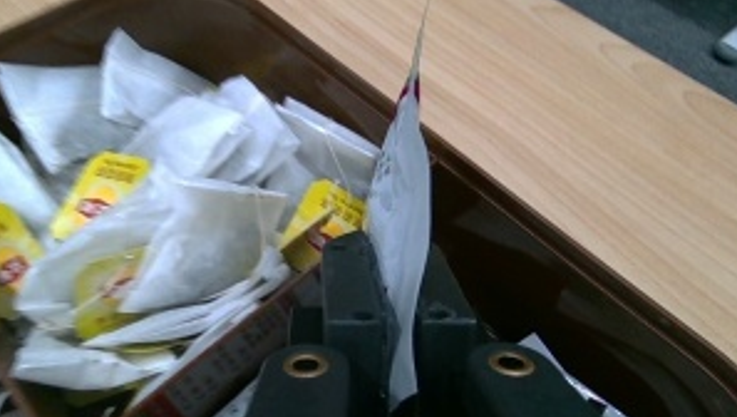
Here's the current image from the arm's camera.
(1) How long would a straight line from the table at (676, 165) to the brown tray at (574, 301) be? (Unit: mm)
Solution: 140 mm.
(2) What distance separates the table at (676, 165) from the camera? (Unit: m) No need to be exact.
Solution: 0.26 m.
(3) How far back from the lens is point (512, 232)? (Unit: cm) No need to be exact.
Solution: 16 cm.
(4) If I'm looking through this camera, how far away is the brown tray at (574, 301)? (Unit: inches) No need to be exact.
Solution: 6 in.
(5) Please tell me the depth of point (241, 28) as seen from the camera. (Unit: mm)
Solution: 195 mm.
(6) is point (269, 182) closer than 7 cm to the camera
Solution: No.
